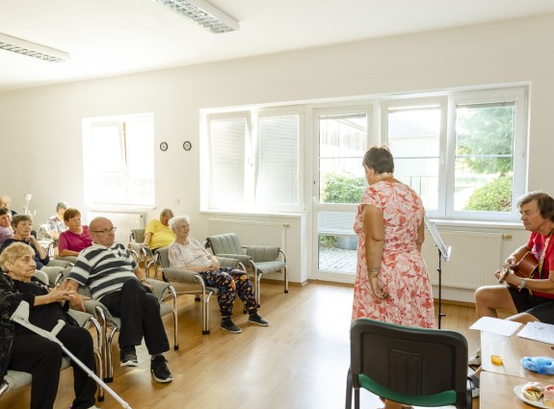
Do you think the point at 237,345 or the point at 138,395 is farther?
the point at 237,345

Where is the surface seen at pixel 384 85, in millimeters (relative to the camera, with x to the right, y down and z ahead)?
(1224, -1365, 5258)

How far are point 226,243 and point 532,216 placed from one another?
3.28 meters

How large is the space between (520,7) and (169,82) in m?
4.37

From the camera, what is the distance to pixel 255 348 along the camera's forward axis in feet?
12.6

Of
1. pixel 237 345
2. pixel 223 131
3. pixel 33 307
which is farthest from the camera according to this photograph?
pixel 223 131

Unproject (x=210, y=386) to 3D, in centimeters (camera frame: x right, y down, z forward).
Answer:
(-47, 127, 313)

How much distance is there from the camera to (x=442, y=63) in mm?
4995

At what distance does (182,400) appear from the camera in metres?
2.91

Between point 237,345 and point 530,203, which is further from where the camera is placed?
point 237,345

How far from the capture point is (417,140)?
17.9ft

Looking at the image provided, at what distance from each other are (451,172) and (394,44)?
5.22ft

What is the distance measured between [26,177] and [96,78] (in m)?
2.37

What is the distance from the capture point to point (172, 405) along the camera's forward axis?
9.35ft

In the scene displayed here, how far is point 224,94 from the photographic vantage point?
6103mm

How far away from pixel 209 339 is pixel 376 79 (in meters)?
3.42

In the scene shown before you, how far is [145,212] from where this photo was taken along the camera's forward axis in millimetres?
6909

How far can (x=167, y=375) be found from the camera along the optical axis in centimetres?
317

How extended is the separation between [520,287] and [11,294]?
3232 mm

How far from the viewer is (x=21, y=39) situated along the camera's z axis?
4876 mm

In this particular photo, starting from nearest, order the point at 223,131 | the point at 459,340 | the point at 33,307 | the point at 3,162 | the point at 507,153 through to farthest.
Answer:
the point at 459,340
the point at 33,307
the point at 507,153
the point at 223,131
the point at 3,162

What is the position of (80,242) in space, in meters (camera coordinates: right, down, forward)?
(-2.19, 0.43, 4.89)

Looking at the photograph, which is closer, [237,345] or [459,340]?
[459,340]
